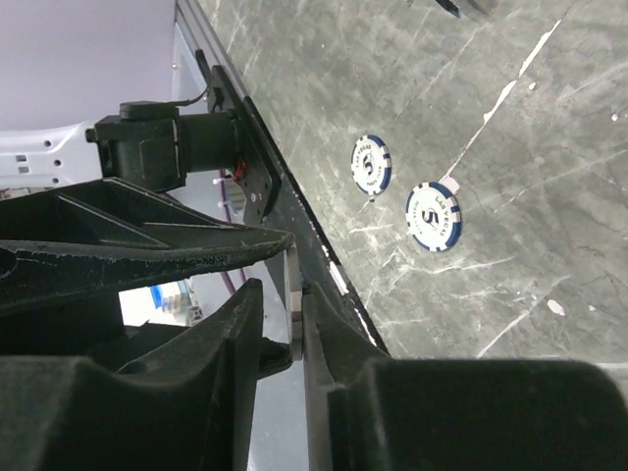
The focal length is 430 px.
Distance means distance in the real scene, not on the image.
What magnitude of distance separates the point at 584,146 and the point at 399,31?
0.125m

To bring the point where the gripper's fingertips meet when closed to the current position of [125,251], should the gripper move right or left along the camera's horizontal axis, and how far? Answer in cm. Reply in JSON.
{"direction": "left", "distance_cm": 4.0}

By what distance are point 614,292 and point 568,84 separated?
0.275ft

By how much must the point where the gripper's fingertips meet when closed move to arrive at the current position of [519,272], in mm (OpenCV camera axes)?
(109, -1, 56)

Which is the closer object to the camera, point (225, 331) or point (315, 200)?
point (225, 331)

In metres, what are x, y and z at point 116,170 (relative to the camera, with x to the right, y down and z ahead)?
(-0.187, -0.062, 0.394)

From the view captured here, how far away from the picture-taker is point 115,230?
0.442 feet

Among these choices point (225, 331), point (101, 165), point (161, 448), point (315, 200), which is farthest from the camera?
point (101, 165)

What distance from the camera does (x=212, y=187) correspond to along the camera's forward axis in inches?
23.29

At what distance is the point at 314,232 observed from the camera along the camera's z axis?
375 millimetres

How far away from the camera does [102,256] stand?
4.39 inches

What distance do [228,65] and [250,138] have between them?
111 millimetres

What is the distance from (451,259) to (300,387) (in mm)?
277

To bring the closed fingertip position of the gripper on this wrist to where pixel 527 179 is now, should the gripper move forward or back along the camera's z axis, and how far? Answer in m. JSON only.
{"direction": "forward", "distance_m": 0.044}

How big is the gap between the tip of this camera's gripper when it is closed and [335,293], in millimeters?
217

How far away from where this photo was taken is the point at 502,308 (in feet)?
0.712

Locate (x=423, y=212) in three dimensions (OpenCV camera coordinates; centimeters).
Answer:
(6.3, -1.3, 24.9)

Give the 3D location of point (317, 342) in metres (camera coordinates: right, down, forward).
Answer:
(0.001, 0.022, 0.087)

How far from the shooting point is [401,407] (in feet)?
0.103

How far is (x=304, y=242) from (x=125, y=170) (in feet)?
0.600

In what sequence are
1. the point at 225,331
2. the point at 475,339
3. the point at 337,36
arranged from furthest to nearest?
the point at 337,36, the point at 475,339, the point at 225,331

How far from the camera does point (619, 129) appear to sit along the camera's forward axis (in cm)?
15.8

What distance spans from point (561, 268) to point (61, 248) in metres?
0.190

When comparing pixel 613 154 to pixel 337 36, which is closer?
pixel 613 154

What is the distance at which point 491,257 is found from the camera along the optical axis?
0.715 ft

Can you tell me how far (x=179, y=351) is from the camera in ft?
0.265

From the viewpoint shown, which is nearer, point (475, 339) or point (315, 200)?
point (475, 339)
